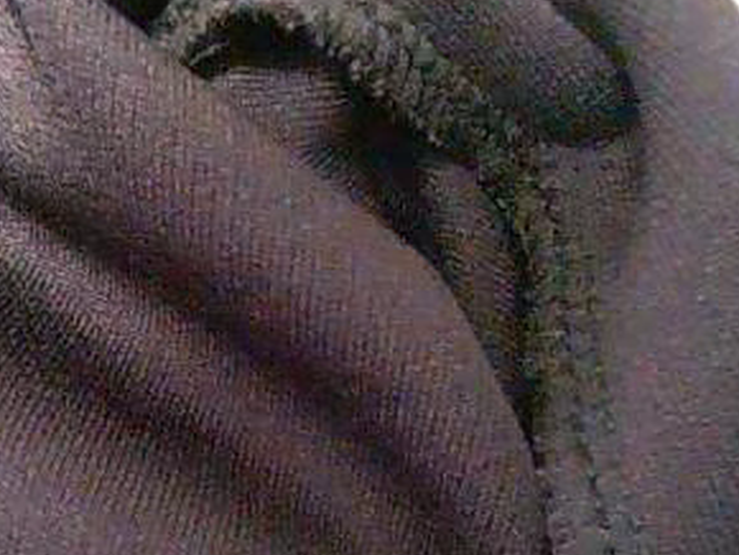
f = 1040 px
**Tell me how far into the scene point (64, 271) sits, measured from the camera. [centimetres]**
6.6 cm

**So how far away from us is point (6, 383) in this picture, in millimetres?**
65 mm

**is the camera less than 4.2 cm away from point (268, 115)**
no

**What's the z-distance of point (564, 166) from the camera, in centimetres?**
7.3 cm

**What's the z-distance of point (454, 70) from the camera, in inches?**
2.8 in

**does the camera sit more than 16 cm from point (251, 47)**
no

